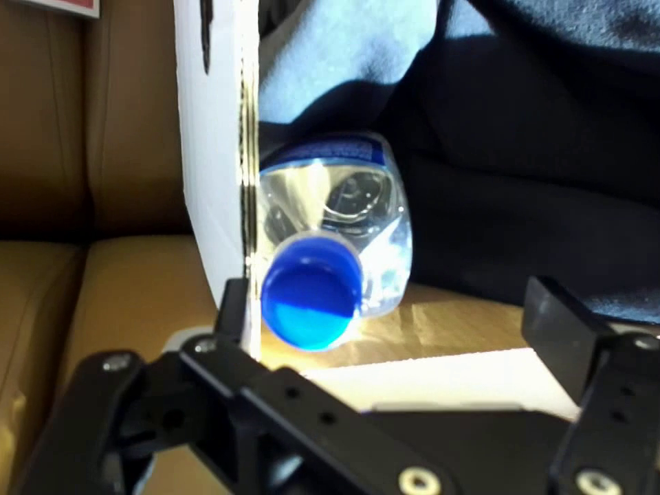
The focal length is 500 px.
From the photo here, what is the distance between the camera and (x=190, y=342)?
114 millimetres

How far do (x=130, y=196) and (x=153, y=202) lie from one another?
18 millimetres

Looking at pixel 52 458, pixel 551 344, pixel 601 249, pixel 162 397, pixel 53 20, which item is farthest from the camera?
pixel 53 20

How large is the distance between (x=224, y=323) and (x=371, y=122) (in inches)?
7.57

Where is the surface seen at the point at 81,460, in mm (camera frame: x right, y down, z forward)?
(-40, 34, 79)

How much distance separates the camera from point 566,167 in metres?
0.262

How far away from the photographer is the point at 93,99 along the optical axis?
0.351 metres

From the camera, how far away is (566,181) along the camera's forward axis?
10.33 inches

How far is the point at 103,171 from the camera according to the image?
14.56 inches

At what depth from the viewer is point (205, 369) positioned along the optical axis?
10.5 centimetres

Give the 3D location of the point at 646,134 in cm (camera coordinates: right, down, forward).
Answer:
(15.5, -5.6, 25.8)

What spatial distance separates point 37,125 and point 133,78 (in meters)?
0.076

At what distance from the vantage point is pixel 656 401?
9.4 cm

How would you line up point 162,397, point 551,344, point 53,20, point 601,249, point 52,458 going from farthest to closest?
1. point 53,20
2. point 601,249
3. point 551,344
4. point 162,397
5. point 52,458

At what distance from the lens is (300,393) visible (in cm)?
9.1

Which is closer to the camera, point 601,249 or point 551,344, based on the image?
point 551,344

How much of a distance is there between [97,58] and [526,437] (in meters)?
0.364

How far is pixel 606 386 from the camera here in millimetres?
98

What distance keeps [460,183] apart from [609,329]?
0.151 metres

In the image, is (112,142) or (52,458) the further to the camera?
(112,142)

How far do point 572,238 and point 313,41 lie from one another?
15.2cm

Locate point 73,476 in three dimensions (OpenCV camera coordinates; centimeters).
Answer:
(-4.0, 3.6, 7.6)
